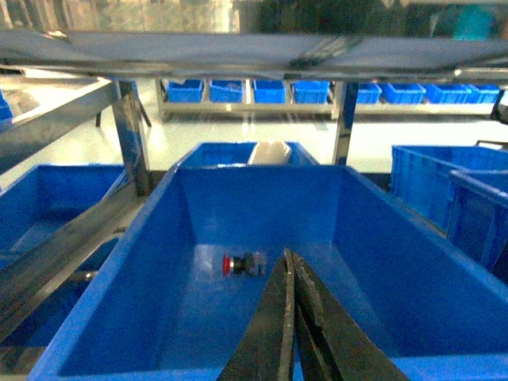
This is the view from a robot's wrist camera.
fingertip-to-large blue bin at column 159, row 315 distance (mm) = 379
